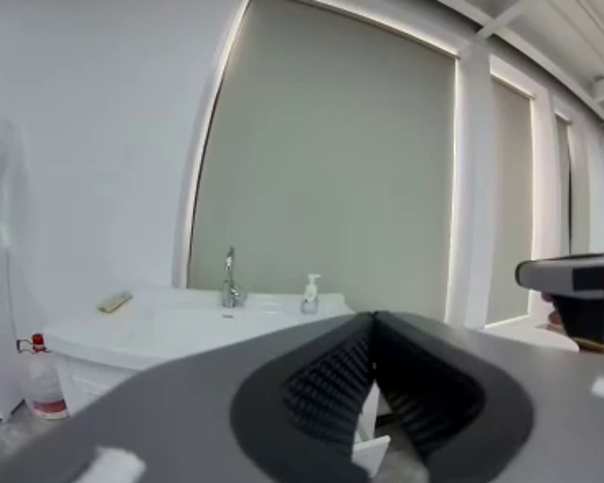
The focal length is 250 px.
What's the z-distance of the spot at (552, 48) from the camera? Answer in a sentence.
From the lens, the spot at (552, 48) is about 1.01 metres away.

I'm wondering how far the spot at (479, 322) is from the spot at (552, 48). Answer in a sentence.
The spot at (479, 322) lies at a distance from the spot at (552, 48) of about 2.39 metres.

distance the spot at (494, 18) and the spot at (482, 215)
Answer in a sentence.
The spot at (482, 215) lies at a distance from the spot at (494, 18) of about 1.40 metres.

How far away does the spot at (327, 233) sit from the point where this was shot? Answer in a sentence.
The spot at (327, 233) is at a depth of 1.29 metres.

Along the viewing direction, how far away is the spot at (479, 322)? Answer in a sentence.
The camera is separated from the spot at (479, 322) by 1.31 metres.

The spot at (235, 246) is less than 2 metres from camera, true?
Yes.

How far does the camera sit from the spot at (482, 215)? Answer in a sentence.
The depth of the spot at (482, 215) is 1.25 metres.

